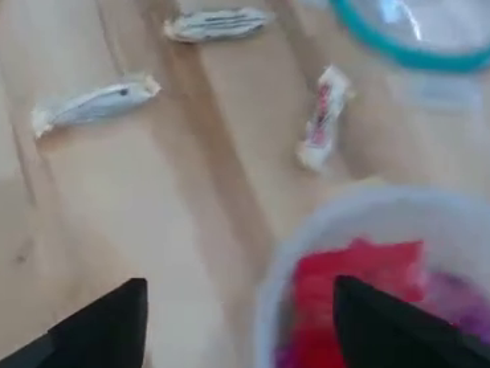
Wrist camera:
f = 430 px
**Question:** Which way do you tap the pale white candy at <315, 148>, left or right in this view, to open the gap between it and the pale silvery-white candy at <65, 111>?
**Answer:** right

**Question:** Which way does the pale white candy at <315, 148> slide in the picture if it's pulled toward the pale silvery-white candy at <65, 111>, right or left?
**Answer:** left

